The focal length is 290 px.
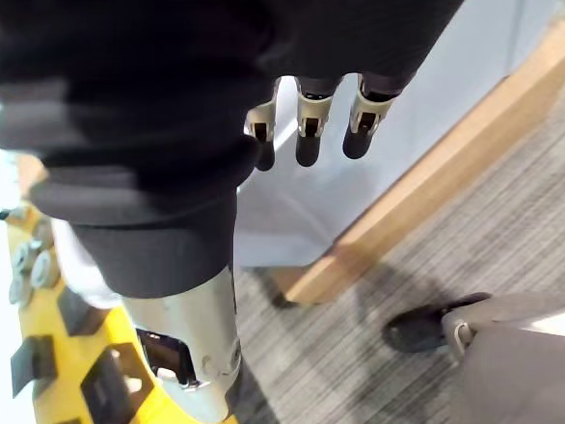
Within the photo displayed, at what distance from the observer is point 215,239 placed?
0.206 ft

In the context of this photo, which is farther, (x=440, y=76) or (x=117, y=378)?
(x=117, y=378)

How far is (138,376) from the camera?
1.597ft

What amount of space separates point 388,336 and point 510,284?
0.215 meters

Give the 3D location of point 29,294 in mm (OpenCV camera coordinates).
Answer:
(-678, 220, 741)

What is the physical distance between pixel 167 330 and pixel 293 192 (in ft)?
0.626

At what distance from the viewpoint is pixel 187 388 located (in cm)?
7.7

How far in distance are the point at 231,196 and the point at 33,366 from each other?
2.666 ft

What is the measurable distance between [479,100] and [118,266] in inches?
18.54

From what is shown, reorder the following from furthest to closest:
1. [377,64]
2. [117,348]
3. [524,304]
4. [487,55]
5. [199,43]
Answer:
[117,348] > [487,55] > [524,304] > [377,64] > [199,43]

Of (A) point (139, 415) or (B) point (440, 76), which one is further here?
(A) point (139, 415)

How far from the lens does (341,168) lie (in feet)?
0.913

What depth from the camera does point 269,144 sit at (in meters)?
0.139

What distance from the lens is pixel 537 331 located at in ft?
0.684

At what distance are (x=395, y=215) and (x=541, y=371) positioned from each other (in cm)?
29.7

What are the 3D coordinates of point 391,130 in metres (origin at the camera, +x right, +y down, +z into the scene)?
(0.105, -0.079, 0.290)

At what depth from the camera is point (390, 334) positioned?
1.759ft

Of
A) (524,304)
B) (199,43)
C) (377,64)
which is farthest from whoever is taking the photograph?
(524,304)

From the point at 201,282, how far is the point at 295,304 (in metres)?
0.608

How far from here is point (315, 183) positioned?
0.264m

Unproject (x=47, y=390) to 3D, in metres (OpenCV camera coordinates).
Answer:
(-0.520, 0.396, 0.603)

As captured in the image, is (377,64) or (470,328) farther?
(470,328)

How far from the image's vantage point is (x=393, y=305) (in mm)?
550
